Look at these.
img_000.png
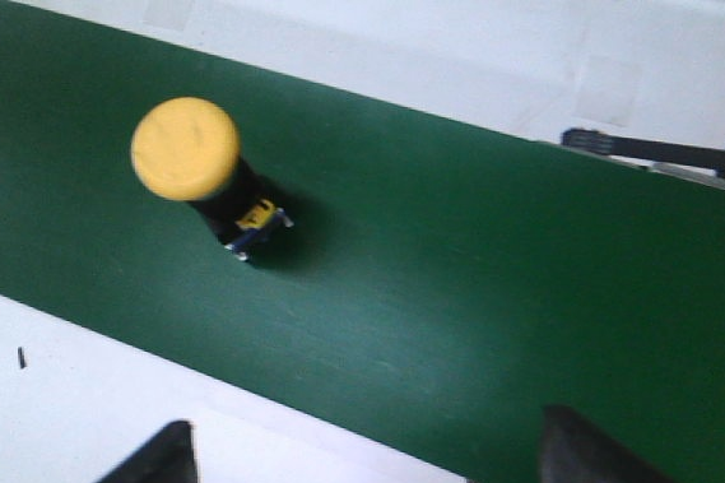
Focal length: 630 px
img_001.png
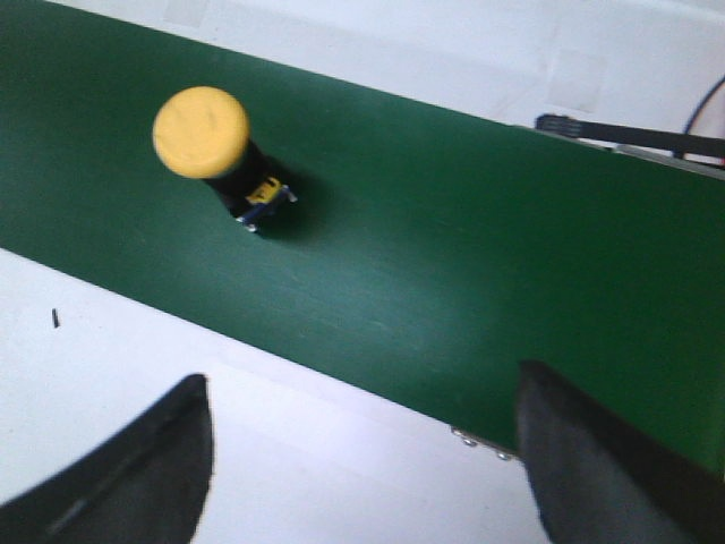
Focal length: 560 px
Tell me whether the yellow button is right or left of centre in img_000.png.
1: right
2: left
2: left
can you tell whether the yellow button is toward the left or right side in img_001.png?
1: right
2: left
2: left
